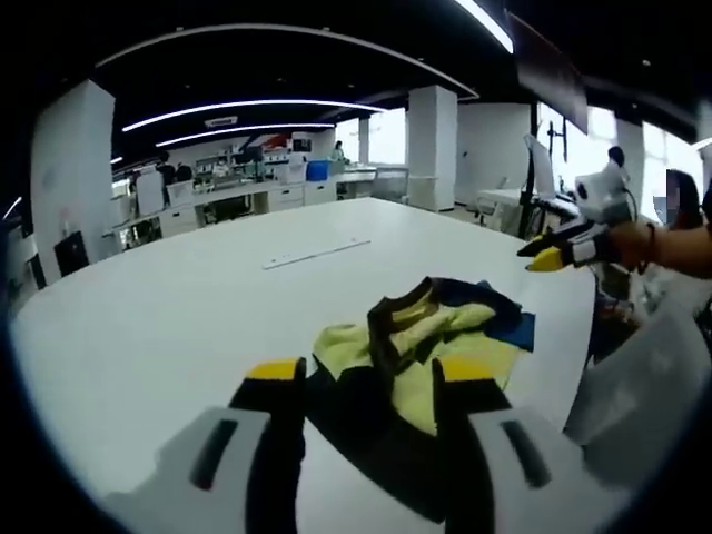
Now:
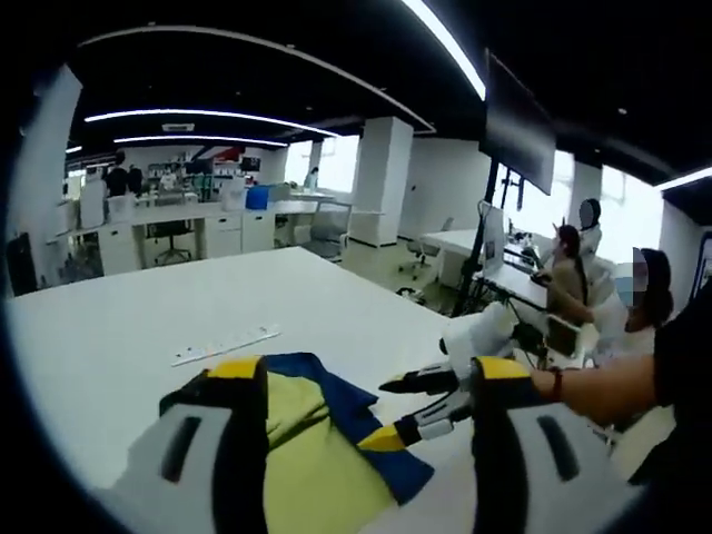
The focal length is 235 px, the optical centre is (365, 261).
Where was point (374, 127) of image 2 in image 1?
[418, 97]
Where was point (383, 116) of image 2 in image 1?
[426, 86]
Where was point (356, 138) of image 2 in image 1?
[402, 110]
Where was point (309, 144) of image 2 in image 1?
[356, 121]
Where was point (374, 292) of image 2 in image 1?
[445, 220]
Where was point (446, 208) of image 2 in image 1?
[499, 171]
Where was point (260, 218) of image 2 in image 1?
[322, 188]
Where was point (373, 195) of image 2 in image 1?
[426, 162]
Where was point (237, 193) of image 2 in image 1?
[297, 167]
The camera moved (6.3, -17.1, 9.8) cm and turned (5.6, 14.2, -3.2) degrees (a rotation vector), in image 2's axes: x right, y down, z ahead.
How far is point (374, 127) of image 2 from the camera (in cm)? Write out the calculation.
Same point in image 1: (418, 97)
Lens distortion: too large to triangulate
Depth ≈ 426.4 cm
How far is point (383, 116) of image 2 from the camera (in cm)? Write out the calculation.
Same point in image 1: (426, 86)
Lens distortion: too large to triangulate
Depth ≈ 420.4 cm
